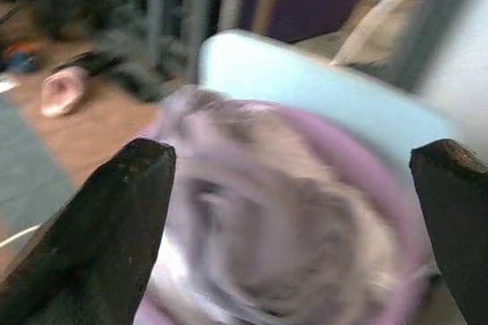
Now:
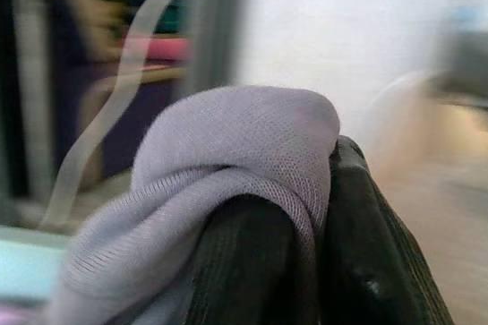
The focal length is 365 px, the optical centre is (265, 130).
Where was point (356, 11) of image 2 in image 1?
out of view
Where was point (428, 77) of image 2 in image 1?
out of view
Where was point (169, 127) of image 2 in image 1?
moved
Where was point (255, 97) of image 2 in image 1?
moved
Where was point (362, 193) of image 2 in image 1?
on the gripper
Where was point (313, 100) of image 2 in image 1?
moved
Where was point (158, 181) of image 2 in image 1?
moved
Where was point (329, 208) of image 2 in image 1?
on the gripper
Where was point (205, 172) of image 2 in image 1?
moved
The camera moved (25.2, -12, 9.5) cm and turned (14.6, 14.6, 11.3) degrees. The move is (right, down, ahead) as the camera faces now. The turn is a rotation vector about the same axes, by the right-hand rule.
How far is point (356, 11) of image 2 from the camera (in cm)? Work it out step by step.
Match in image 1: out of view, so can't triangulate
Depth by eye ~ 51.7 cm
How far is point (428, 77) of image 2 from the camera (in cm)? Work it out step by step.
Match in image 1: out of view, so can't triangulate
Depth by eye ~ 33.0 cm
